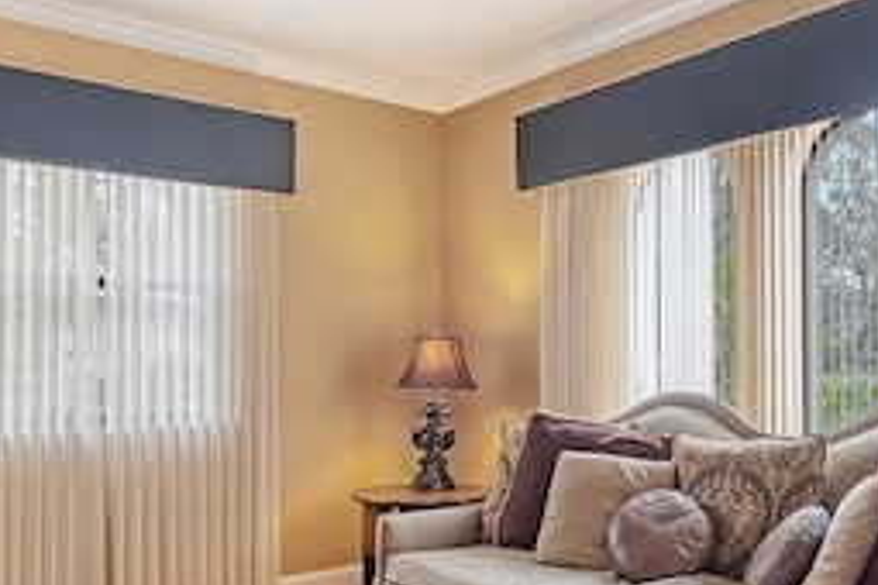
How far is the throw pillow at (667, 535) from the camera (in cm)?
296.9
